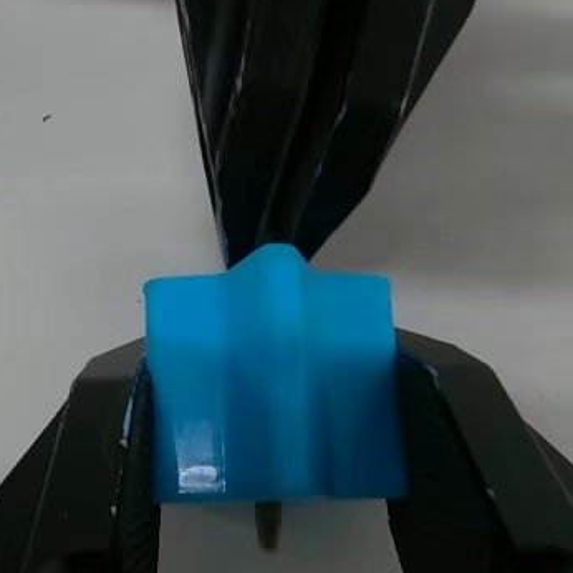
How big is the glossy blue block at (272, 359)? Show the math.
Physical span ~ 2.9 cm
Edge pixels: (265, 247), (281, 498)
Span in pixels = sqrt((281 - 265)**2 + (498 - 247)**2) = 252 px
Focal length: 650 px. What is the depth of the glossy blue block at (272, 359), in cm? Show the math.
Distance from the camera = focal length * physical span / span in pixels = 650 * 2.9 / 252 = 7.5 cm
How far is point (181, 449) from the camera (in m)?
0.078
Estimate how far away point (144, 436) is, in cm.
7.6
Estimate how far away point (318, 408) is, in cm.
7.6
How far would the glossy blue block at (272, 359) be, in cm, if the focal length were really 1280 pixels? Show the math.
Distance from the camera = focal length * physical span / span in pixels = 1280 * 2.9 / 252 = 14.7 cm
